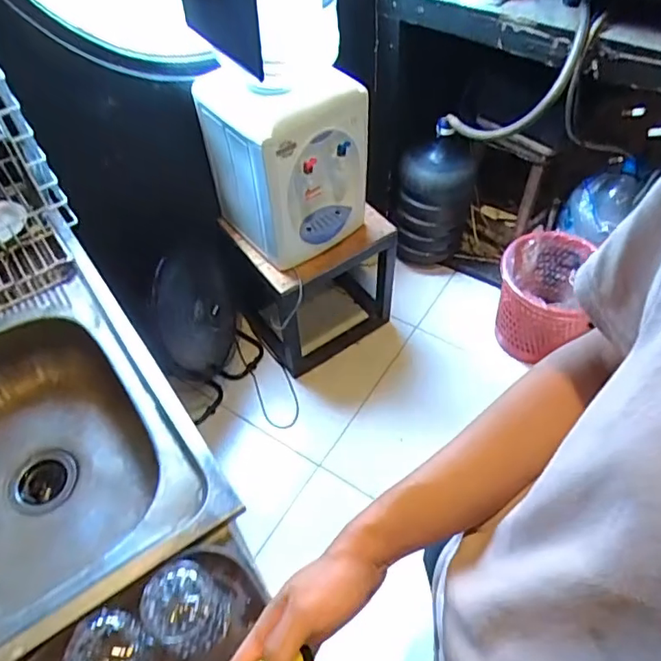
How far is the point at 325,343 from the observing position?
1761mm

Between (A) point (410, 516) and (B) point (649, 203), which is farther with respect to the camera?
(A) point (410, 516)

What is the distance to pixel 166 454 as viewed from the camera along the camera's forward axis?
31.59 inches

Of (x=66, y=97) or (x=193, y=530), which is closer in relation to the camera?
(x=193, y=530)

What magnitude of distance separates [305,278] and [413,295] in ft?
1.877

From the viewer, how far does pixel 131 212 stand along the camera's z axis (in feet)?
4.896

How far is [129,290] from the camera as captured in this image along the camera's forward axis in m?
1.547

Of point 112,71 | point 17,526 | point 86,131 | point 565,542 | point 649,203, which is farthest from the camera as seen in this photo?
point 86,131

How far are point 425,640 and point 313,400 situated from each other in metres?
0.700

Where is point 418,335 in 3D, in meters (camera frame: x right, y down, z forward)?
(0.286, 0.017, 1.757)

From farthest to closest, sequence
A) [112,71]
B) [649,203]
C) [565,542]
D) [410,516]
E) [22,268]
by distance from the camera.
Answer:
1. [112,71]
2. [22,268]
3. [410,516]
4. [649,203]
5. [565,542]

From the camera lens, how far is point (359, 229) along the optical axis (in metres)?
1.485

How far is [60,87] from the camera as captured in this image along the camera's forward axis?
3.934 ft

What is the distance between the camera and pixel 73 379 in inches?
39.64

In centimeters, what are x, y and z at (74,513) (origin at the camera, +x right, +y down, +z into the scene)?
(-41.9, 29.9, 88.8)

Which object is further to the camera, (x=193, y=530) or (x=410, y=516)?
(x=193, y=530)

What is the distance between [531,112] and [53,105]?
1090mm

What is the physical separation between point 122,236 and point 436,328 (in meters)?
0.999

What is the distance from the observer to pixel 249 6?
878 mm

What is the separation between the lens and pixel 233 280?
1746 mm

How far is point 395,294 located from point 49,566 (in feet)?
4.276

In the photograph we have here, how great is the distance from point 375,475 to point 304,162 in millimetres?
862

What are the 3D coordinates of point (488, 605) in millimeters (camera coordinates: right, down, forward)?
(93, 163, 321)
